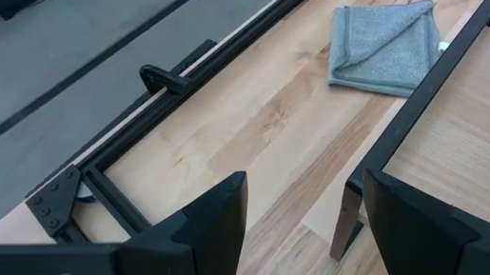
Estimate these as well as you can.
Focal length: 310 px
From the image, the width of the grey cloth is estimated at 14.6 cm.
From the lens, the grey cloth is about 44.1 cm away.
